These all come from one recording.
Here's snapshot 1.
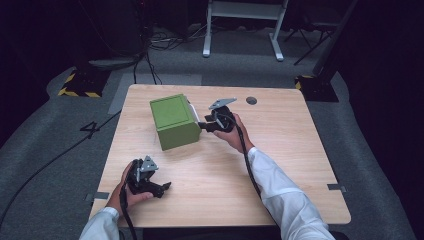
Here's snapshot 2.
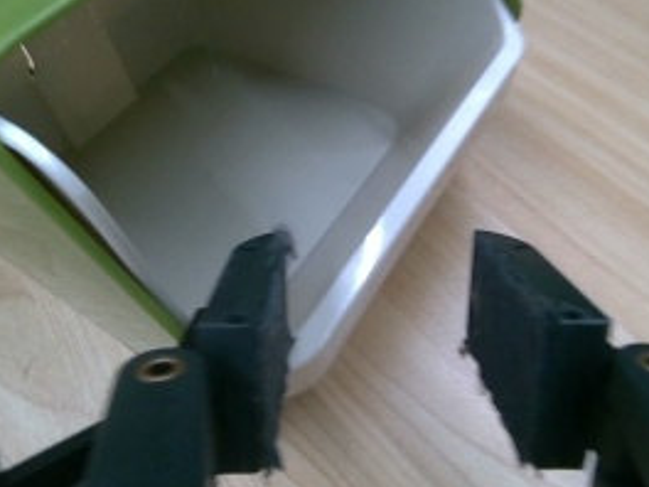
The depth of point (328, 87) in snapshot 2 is 237 mm.
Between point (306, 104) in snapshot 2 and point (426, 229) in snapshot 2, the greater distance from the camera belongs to point (306, 104) in snapshot 2.
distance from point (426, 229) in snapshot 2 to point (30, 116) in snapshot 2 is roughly 161 mm
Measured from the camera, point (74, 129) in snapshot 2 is 228 mm away.
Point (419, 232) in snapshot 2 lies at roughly 200 mm from the camera.
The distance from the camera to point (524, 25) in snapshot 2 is 260 mm.
